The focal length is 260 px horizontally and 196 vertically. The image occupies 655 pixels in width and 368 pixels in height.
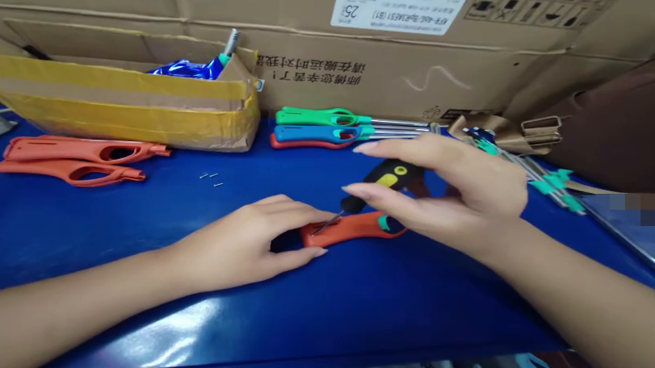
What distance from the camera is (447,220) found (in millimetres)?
170

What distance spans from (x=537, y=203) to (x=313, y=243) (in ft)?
1.144

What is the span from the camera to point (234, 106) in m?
0.255

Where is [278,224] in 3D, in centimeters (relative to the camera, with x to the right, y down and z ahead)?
(-4.0, 4.3, 21.0)

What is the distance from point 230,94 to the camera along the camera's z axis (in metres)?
0.236

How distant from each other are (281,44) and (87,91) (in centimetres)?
22.5

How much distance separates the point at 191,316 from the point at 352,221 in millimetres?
179

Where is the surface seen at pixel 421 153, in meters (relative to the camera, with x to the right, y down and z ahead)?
(0.048, -0.021, 0.137)

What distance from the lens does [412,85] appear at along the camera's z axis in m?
0.395

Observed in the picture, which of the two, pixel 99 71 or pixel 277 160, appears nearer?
pixel 99 71

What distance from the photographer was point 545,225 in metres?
0.403

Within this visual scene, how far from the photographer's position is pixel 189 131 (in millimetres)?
278

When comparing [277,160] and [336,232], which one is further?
[277,160]

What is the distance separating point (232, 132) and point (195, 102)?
62 millimetres

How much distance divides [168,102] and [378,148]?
222 mm

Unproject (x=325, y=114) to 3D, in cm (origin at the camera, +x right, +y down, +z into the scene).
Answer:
(-0.3, -14.7, 40.2)

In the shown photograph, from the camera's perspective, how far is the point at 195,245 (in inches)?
7.95

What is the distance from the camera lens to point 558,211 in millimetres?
400

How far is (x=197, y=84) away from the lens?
22.0cm

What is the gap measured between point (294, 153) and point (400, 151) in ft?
0.809
